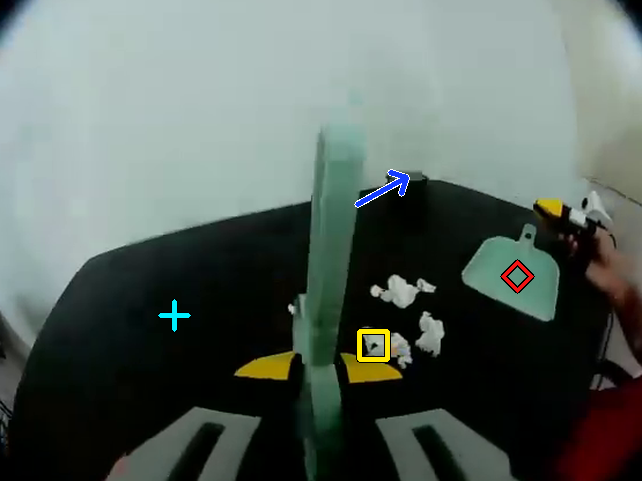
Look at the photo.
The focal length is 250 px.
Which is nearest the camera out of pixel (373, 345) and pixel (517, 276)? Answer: Closer: pixel (373, 345)
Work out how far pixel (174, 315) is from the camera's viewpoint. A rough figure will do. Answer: It's roughly 255 millimetres from the lens.
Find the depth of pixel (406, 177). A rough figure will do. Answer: About 438 millimetres from the camera.
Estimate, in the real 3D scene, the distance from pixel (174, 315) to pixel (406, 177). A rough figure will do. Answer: Somewhere around 447 millimetres.
